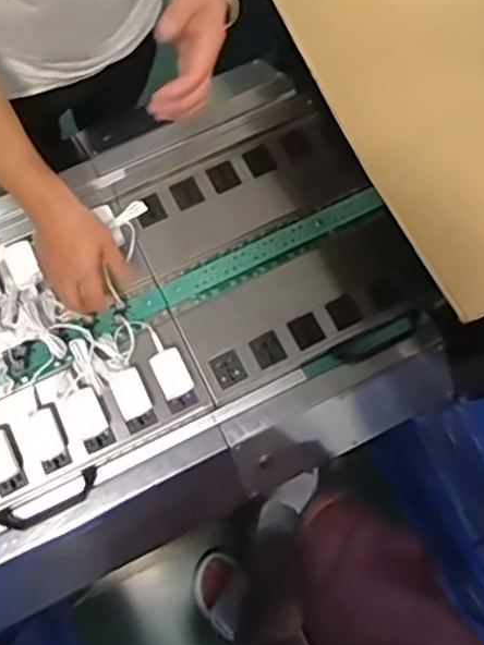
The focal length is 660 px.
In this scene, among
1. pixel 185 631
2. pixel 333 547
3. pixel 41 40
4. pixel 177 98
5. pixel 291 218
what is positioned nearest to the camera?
pixel 177 98

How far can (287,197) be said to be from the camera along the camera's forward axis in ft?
3.150

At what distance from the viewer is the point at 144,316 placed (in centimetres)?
89.8

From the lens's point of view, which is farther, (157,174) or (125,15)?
(157,174)

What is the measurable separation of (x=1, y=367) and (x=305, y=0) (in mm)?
600

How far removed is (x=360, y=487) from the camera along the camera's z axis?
145.3 cm

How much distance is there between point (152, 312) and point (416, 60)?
47.6 centimetres

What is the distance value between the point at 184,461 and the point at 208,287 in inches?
9.33

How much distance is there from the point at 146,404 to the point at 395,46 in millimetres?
561

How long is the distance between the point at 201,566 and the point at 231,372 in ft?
2.321

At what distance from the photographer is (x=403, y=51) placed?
2.722 ft

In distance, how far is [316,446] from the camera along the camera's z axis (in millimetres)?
1036

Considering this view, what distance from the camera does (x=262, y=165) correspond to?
953 mm

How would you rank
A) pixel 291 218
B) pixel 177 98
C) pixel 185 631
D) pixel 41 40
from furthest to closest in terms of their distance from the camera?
pixel 185 631, pixel 291 218, pixel 41 40, pixel 177 98

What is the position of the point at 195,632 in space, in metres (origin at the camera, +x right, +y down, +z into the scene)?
(-0.103, 0.630, 1.446)

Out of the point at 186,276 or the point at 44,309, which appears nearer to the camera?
the point at 44,309

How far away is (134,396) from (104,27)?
0.484 m

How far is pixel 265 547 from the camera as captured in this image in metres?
1.450

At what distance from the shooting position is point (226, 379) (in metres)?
0.912

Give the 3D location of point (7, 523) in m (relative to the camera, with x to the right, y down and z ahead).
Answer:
(-0.298, 0.252, 0.843)

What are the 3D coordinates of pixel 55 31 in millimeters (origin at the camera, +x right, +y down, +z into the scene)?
(-237, -371, 781)

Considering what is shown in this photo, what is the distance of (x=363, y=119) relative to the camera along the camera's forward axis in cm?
81.4

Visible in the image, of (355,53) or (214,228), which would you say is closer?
(355,53)
